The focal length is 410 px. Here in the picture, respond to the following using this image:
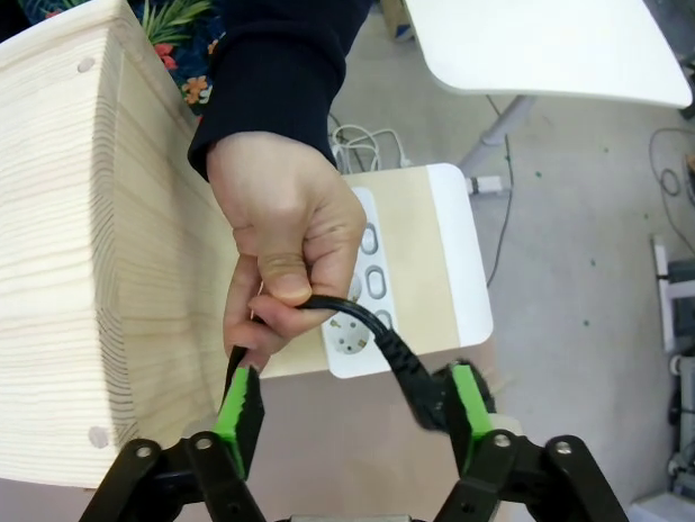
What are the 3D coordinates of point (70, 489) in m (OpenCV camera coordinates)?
(-0.383, 0.313, 0.403)

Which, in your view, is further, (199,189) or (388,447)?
(388,447)

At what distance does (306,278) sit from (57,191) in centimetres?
11.3

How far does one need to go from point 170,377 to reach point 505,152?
61.18 inches

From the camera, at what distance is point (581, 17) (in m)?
0.577

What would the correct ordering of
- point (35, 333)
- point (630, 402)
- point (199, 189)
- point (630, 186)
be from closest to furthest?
point (35, 333), point (199, 189), point (630, 402), point (630, 186)

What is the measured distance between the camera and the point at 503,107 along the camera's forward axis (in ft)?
4.916

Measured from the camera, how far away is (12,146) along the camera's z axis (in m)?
0.122

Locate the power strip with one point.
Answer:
(367, 288)

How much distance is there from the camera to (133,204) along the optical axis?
0.156 metres

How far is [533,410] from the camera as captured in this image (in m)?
1.335

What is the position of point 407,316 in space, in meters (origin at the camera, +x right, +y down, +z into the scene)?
(0.062, 0.057, 0.412)

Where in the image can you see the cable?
[396,348]

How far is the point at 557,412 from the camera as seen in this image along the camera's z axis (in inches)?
52.52

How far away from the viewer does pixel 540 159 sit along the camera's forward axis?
147.9 cm

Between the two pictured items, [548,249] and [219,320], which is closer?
[219,320]

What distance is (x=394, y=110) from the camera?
1464 mm

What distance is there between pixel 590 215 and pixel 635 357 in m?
0.630

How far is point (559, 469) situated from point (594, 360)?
1.617 m
